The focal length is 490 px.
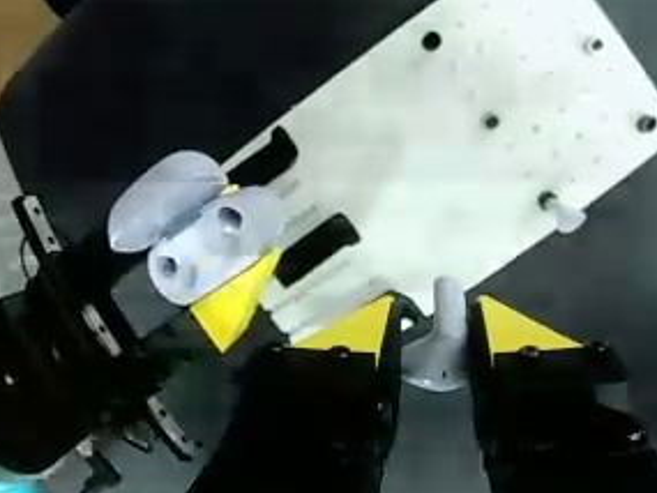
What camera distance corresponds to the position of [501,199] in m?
0.28

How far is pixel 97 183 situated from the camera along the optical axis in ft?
1.21

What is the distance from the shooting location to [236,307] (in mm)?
174

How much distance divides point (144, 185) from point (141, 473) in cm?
42.7

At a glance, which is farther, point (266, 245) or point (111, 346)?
point (111, 346)

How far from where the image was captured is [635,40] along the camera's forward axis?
0.24 m

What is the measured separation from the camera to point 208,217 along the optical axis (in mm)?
154

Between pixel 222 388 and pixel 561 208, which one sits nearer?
pixel 561 208

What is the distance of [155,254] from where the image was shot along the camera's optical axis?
0.535 ft

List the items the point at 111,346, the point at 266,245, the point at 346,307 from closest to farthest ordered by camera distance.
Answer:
the point at 266,245
the point at 111,346
the point at 346,307

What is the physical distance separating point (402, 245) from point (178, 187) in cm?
18.9

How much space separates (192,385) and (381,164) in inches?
9.72

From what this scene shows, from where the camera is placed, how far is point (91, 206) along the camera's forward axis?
1.239 ft

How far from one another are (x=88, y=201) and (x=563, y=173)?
362 mm

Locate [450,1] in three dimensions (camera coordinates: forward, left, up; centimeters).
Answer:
(25.9, -7.0, 14.7)

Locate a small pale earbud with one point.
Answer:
(434, 349)

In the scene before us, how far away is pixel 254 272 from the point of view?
171 millimetres

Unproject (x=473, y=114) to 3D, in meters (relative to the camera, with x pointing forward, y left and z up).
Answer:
(0.275, -0.086, 0.079)
